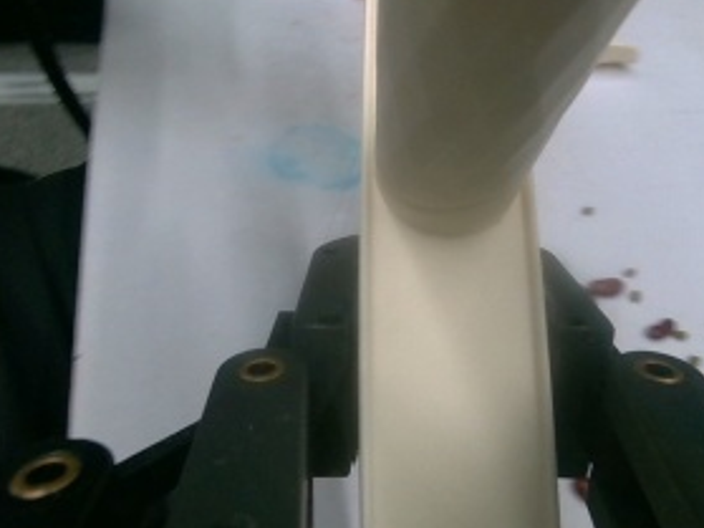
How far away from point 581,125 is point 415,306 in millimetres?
280

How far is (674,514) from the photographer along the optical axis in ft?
0.169

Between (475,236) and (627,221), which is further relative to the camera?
(627,221)

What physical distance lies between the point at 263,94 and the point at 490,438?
26.2cm

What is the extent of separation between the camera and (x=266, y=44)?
0.327 m

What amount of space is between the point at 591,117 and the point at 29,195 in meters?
0.331

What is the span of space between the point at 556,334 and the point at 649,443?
2.4cm

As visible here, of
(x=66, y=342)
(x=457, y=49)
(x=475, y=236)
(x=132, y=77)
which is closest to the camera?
(x=457, y=49)

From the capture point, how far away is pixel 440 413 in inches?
2.95

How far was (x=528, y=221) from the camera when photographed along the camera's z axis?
8.9 cm

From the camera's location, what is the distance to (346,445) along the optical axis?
7.9 cm

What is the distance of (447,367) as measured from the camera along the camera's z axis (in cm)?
7.8

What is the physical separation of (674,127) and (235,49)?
269 mm

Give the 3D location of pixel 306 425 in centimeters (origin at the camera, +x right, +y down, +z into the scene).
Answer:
(-0.5, 1.9, 6.4)

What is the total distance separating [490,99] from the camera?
0.065m

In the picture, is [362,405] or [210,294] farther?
[210,294]

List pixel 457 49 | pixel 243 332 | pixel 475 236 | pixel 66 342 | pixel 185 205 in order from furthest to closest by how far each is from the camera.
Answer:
pixel 66 342 > pixel 185 205 > pixel 243 332 > pixel 475 236 > pixel 457 49

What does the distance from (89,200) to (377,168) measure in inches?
7.63

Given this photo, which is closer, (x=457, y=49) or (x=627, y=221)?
(x=457, y=49)

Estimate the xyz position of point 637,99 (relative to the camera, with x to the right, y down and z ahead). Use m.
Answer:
(0.182, -0.105, 0.338)

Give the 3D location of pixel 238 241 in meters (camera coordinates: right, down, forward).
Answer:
(-0.048, -0.010, 0.240)

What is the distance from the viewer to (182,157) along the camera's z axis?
266 millimetres

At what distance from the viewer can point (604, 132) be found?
314mm
